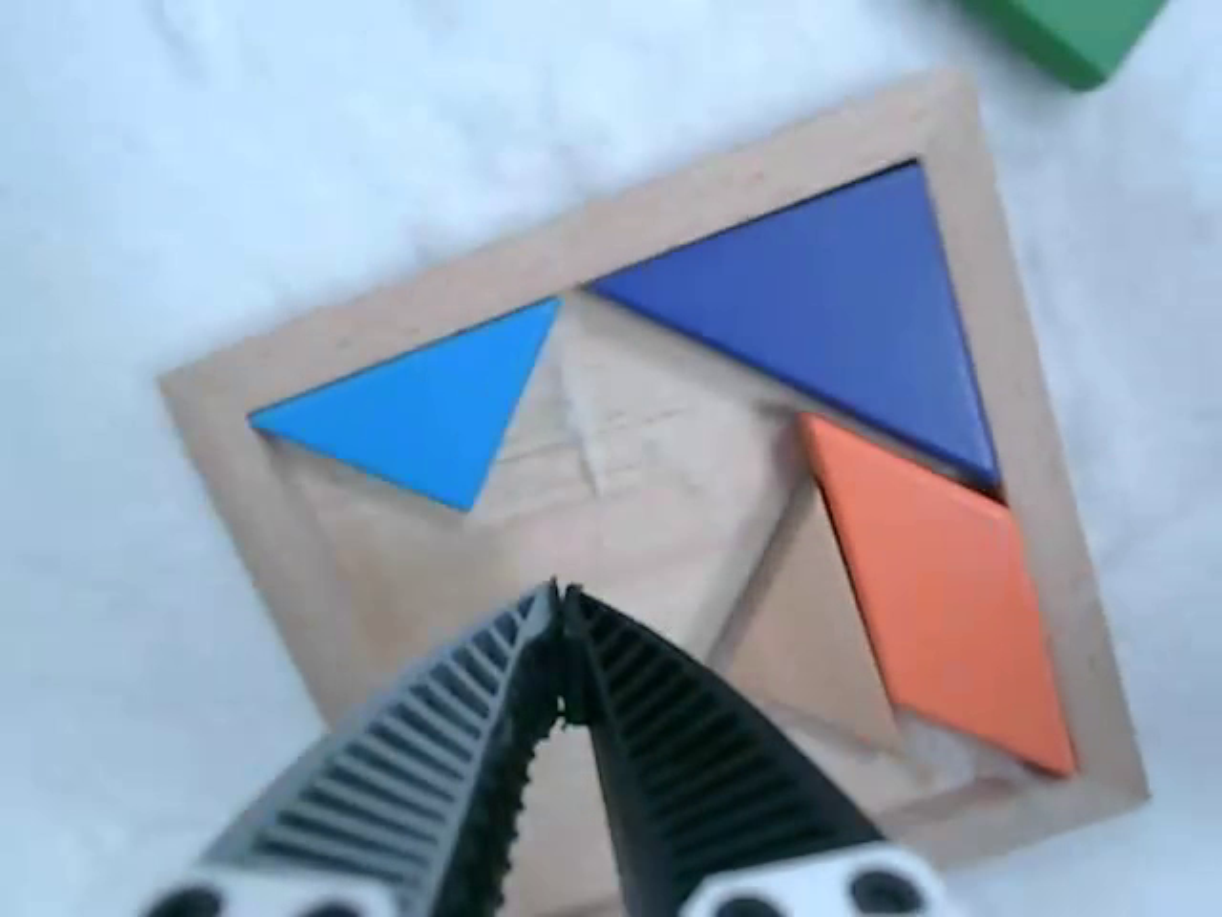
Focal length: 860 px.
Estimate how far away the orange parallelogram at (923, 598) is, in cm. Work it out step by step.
Actual size: about 2.5 cm
Edges: (862, 618), (1024, 567)
Size in the image = sqrt((1024 - 862)^2 + (618 - 567)^2) = 170 px
Depth = focal length * actual size / size in the image = 860 * 2.5 / 170 = 12.6 cm
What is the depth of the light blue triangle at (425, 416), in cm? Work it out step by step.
Actual size: about 2.4 cm
Edges: (402, 356), (462, 509)
Size in the image = sqrt((462 - 402)^2 + (509 - 356)^2) = 164 px
Depth = focal length * actual size / size in the image = 860 * 2.4 / 164 = 12.6 cm
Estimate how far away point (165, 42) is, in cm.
12.1
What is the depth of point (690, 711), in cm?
10.1
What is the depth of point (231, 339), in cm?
13.0
